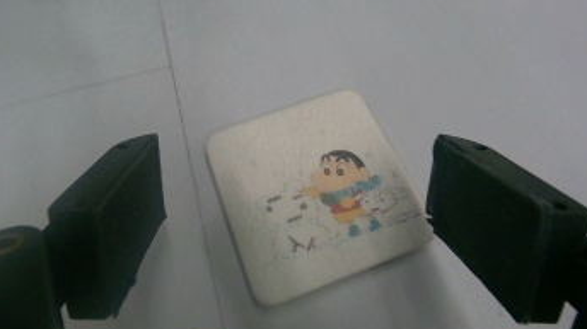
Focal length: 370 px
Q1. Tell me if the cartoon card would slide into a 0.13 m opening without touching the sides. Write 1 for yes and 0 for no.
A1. 1

